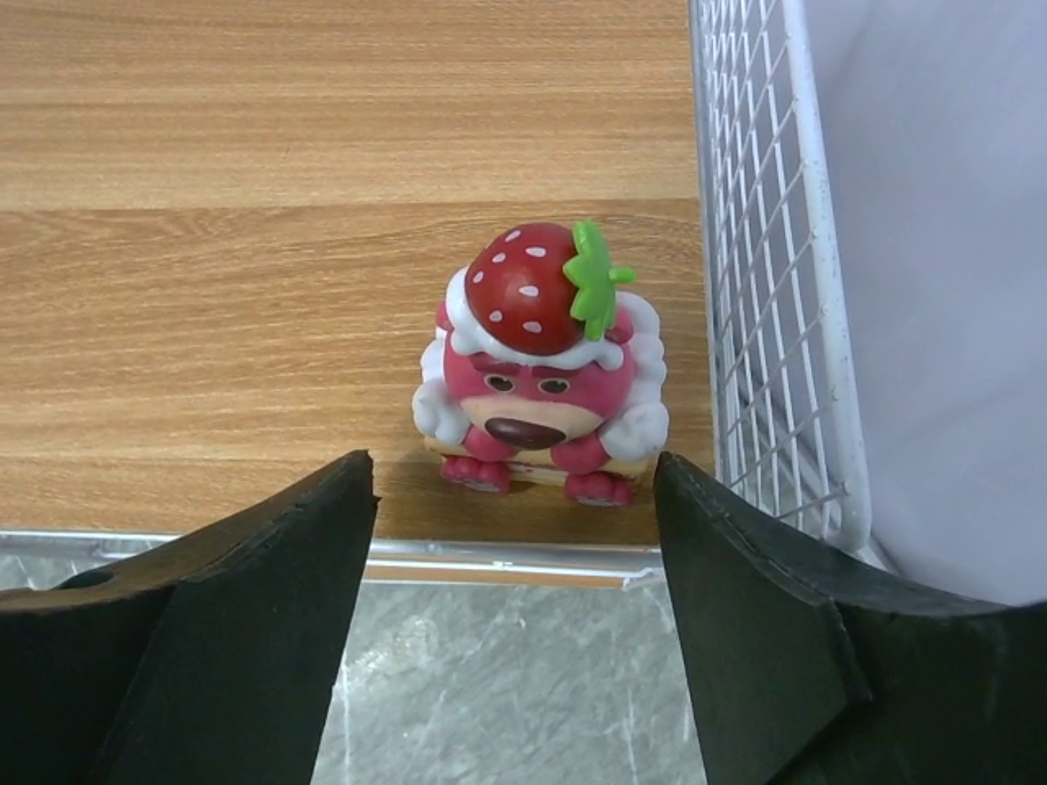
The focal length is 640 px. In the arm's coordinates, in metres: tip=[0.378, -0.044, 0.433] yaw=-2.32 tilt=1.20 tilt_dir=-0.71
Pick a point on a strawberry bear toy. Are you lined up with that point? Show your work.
Strawberry bear toy: pixel (543, 367)
Where the gripper would land if it went straight down: (513, 469)
Offset right in the picture ≈ 0.012 m
Offset up in the picture ≈ 0.007 m
Picture right, in the arm's axes = (cos(yaw), sin(yaw)) = (cos(-2.32), sin(-2.32)) = (-0.681, -0.732)
Picture up, in the arm's axes = (-sin(yaw), cos(yaw)) = (0.732, -0.681)
Move = offset right × picture right + offset up × picture up = 0.012 × (-0.681, -0.732) + 0.007 × (0.732, -0.681) = (-0.003, -0.014) m
Goal = tip + move = (0.378, -0.044) + (-0.003, -0.014) = (0.375, -0.058) m
Length of the move = √((-0.003)² + (-0.014)²) = 0.014 m
Lined up (within 0.02 m)? 0.014 < 0.02, so yes
